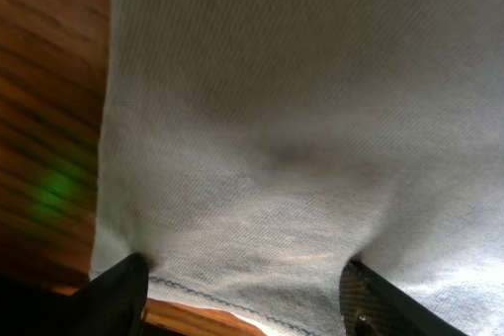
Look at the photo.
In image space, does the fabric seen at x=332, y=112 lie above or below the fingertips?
The fabric seen at x=332, y=112 appears above the fingertips in the photo.

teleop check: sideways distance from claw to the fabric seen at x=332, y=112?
Something like 0.7 in to the right.

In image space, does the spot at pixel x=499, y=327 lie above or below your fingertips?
In the picture, the spot at pixel x=499, y=327 is below the fingertips.

